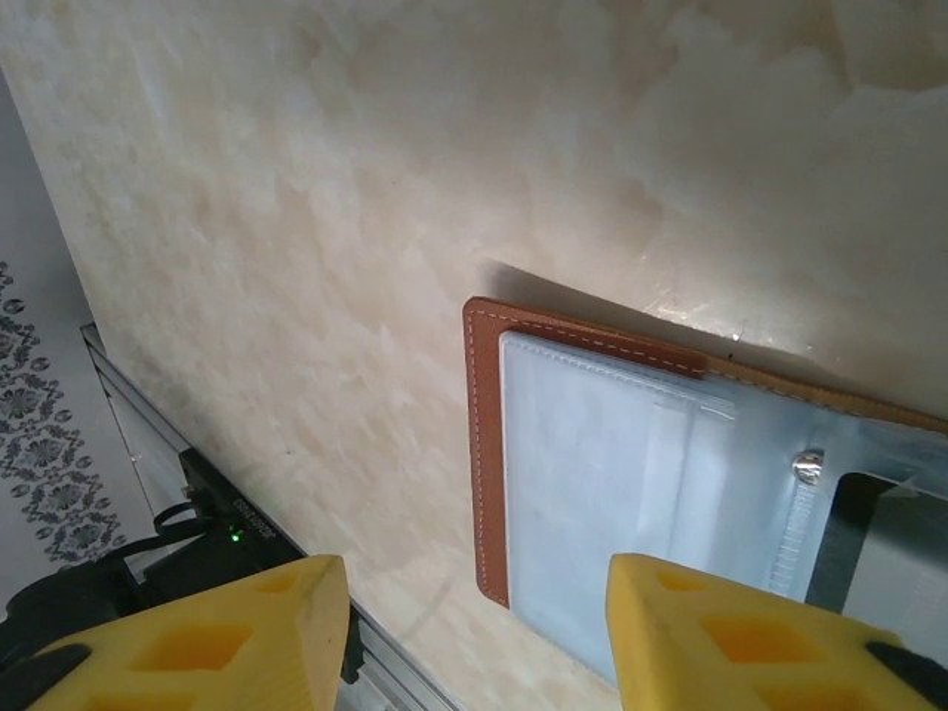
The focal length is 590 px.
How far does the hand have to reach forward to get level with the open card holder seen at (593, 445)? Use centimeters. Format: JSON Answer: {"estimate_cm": 3.6}
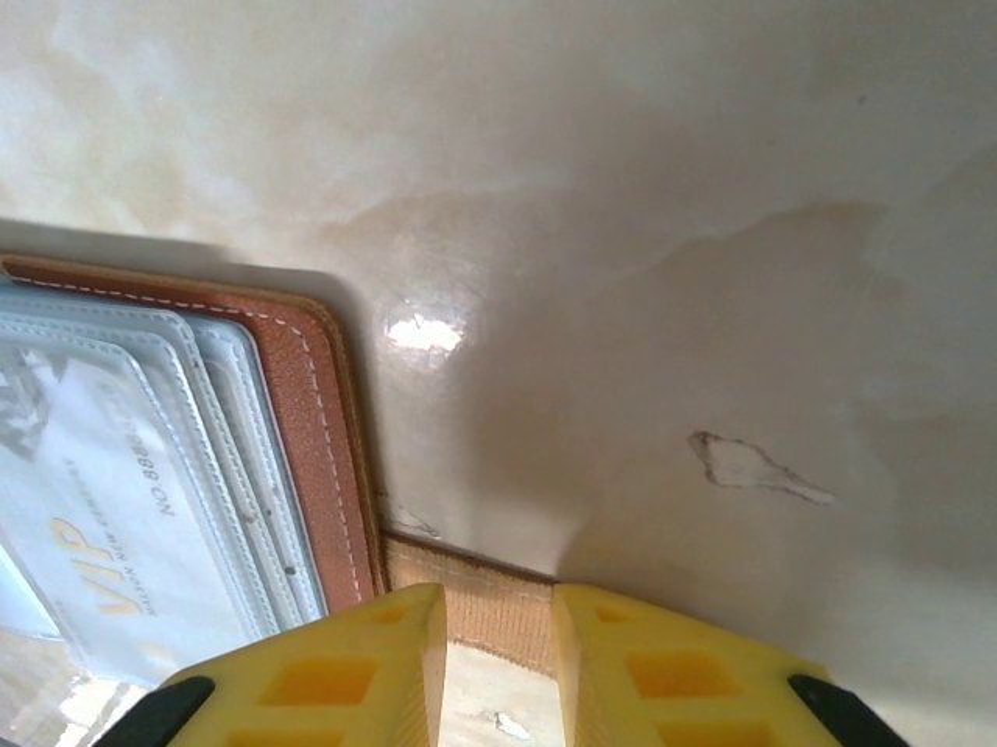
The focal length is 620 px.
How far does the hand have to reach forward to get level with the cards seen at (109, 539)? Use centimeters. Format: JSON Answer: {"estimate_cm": 1.4}
